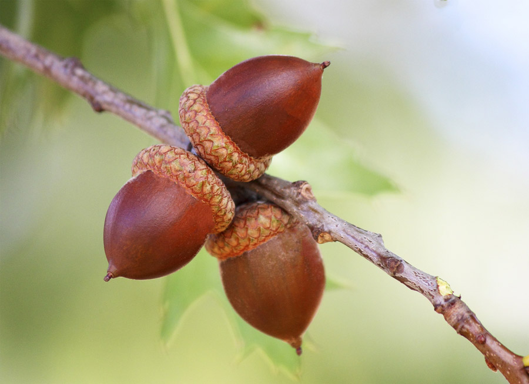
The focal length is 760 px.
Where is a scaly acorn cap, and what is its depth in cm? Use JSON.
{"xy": [188, 178], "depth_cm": 11.2}
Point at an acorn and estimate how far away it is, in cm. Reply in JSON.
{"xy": [270, 271], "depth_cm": 11.8}
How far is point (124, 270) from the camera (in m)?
0.107
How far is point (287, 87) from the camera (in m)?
0.110
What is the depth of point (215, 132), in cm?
11.4
